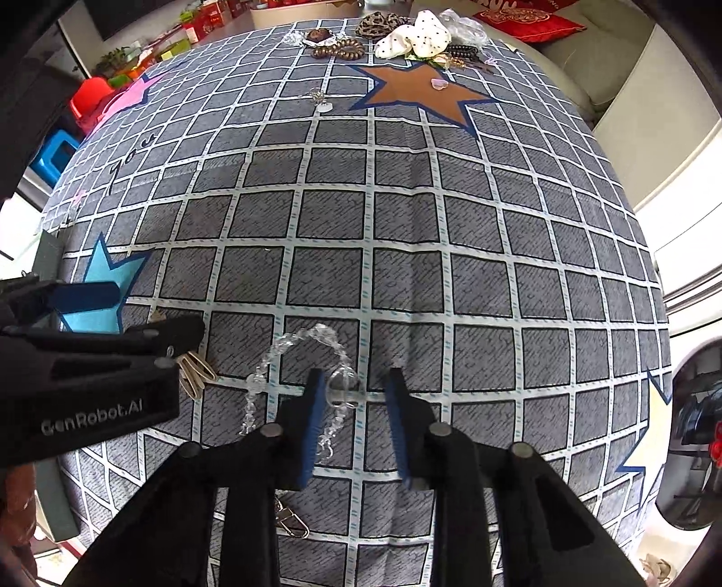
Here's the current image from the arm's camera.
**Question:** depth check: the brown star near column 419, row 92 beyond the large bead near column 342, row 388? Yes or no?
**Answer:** Yes

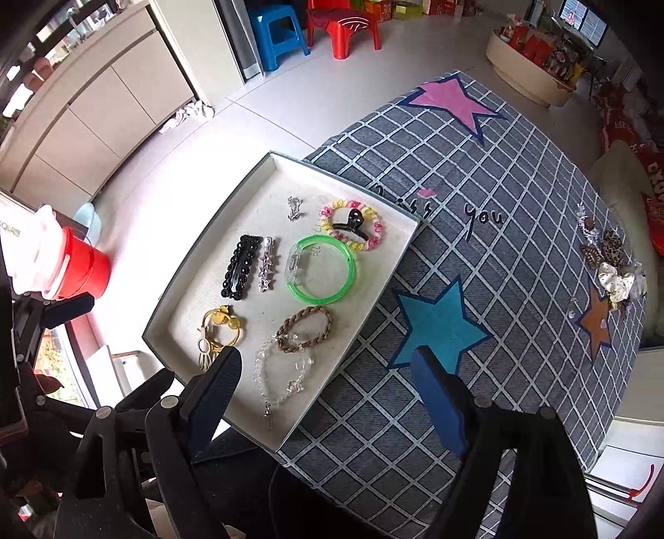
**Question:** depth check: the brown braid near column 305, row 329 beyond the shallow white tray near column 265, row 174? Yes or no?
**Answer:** No

